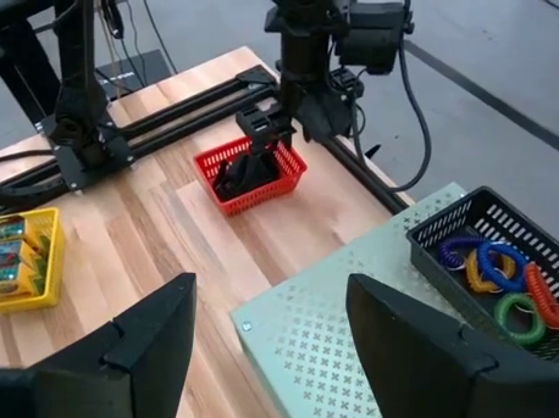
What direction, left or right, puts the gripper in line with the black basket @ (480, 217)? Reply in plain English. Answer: Right, that's it.
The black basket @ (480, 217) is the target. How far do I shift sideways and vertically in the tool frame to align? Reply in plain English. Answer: The gripper should go 25.4 centimetres right and 9.0 centimetres down.
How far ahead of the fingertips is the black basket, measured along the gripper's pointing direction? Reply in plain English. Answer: 30.5 centimetres forward.
